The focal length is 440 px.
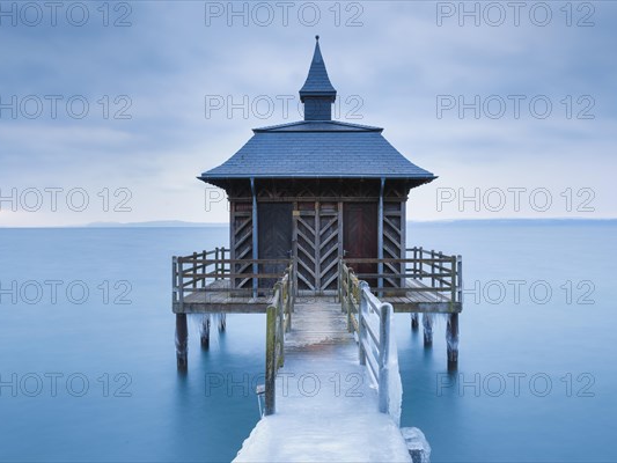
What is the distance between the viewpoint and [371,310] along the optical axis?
26.9 feet

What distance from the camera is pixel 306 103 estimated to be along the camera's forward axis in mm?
19397

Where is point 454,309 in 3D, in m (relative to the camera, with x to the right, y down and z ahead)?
(4.62, 2.47, 13.88)

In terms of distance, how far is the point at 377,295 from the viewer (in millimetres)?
14935

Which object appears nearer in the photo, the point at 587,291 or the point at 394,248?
the point at 394,248

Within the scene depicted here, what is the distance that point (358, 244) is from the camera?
1553 cm

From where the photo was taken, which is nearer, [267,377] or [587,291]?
[267,377]

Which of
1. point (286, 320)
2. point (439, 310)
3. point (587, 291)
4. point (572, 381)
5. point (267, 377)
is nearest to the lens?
point (267, 377)

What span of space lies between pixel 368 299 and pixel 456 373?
9668 mm

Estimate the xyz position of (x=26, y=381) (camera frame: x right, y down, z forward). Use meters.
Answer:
(-10.84, 5.76, 17.20)

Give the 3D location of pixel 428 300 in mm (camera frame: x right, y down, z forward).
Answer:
(3849, 2201, 14027)

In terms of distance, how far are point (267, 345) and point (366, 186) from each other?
9.73m

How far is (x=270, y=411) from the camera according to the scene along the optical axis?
20.6ft

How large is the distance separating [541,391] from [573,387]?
1.38 meters

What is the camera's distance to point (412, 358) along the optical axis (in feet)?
62.9

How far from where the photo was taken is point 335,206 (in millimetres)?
15342

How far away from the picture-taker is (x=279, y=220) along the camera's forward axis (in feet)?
50.6

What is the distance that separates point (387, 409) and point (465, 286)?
4176cm

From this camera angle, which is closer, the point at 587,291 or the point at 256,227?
the point at 256,227

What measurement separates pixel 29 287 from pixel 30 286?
0.95m

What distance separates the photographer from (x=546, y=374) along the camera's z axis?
17.6 m

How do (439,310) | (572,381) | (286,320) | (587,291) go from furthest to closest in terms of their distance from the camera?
(587,291), (572,381), (439,310), (286,320)

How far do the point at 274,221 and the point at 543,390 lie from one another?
454 inches
